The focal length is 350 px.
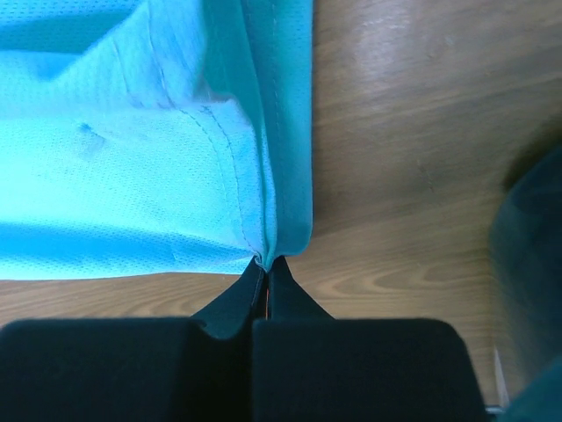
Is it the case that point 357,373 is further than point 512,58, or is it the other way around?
point 512,58

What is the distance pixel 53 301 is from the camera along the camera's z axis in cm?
19.9

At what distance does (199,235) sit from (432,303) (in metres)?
0.126

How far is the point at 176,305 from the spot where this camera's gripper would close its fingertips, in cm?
7.9

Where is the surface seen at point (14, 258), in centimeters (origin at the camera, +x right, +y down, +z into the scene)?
(-12.3, 2.1, 15.5)

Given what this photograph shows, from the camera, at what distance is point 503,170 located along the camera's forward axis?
0.122m

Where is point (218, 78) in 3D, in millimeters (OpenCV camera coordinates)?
(-18, -38, 97)

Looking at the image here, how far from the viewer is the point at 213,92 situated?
97 millimetres

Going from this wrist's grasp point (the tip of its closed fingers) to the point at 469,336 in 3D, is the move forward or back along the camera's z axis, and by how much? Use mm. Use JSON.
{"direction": "forward", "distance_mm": 55}

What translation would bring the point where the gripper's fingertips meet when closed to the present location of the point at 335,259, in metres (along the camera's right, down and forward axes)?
(0.030, 0.002, 0.012)

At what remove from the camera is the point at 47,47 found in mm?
98

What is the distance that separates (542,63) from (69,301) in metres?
0.241

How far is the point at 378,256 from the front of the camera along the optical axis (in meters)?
0.158

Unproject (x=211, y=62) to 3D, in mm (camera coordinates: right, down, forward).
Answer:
(-20, -41, 94)

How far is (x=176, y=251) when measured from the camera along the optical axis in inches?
6.01

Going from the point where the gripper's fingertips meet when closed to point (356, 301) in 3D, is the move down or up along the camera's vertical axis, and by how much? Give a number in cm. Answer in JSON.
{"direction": "down", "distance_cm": 2.7}

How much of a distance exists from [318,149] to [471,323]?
148 mm

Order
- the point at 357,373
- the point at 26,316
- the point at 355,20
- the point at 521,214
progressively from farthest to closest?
1. the point at 26,316
2. the point at 521,214
3. the point at 355,20
4. the point at 357,373

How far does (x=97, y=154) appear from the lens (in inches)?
4.89

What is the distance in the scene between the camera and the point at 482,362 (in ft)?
0.736

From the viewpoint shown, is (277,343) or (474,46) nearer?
(277,343)

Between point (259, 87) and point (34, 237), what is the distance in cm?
12.5

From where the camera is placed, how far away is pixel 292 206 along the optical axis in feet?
0.434

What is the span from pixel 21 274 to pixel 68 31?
0.121 metres

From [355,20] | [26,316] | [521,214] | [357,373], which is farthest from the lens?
[26,316]

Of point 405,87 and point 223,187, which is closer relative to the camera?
point 405,87

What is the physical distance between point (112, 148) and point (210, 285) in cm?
8.6
